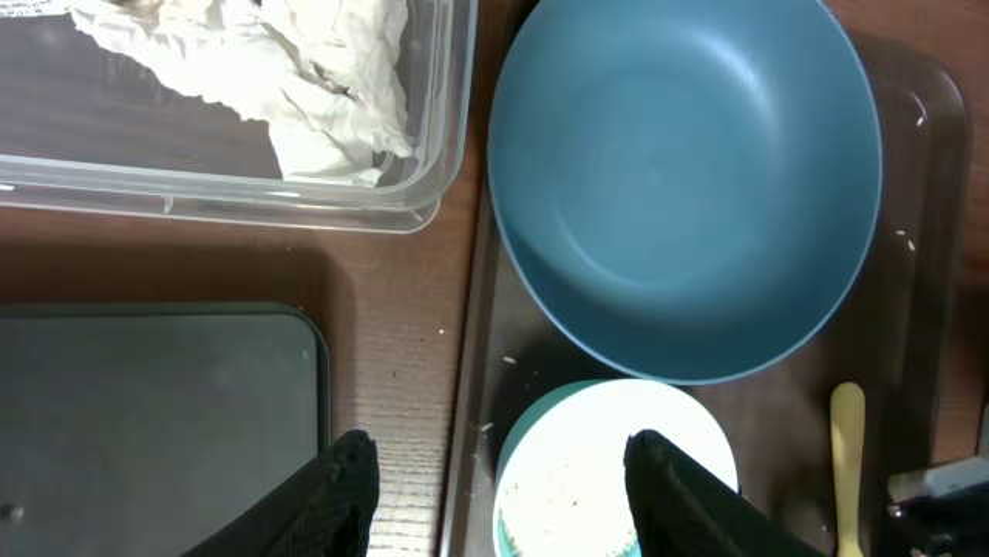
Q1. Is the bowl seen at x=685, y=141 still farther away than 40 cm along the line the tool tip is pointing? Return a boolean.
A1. False

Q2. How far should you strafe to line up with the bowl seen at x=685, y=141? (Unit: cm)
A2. 10.3 cm to the right.

